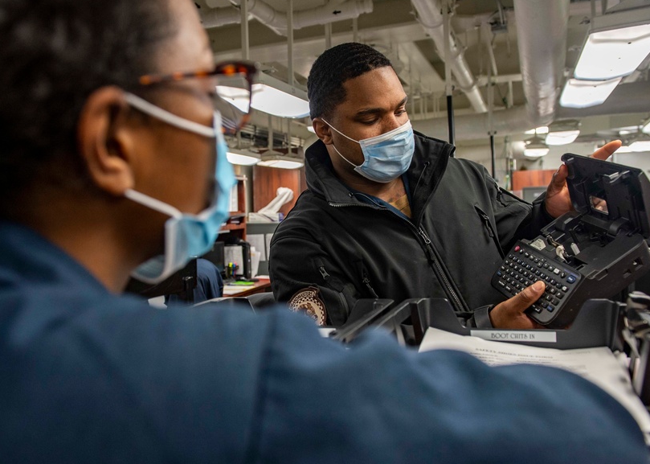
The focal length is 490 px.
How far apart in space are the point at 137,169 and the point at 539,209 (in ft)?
4.03

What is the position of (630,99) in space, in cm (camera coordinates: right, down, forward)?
(287, -125, 477)

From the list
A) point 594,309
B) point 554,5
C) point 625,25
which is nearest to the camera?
point 594,309

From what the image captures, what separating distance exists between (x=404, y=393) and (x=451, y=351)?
88mm

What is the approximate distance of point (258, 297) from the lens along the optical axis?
1130 millimetres

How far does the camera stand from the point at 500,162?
1016 centimetres

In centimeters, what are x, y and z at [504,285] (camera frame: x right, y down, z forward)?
(38, 11, 106)

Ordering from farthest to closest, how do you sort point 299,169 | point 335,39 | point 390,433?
1. point 299,169
2. point 335,39
3. point 390,433

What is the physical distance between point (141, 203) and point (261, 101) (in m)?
2.28

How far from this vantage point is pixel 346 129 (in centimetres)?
145

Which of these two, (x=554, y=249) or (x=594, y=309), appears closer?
(x=594, y=309)

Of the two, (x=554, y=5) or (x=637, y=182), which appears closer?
(x=637, y=182)

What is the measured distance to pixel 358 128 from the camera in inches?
56.6

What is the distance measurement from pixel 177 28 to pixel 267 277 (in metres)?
4.58

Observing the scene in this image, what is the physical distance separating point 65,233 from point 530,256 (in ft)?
3.00

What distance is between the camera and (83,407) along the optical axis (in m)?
0.29

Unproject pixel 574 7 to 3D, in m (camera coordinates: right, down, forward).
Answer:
(1.77, -1.59, 3.61)

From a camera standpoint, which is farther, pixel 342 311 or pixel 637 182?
pixel 342 311

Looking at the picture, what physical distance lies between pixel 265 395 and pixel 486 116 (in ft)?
22.2

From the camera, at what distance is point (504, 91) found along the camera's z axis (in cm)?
764

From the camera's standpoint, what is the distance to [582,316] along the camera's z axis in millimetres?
756

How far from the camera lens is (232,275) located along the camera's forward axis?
4.70 m

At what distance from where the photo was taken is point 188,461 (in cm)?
28
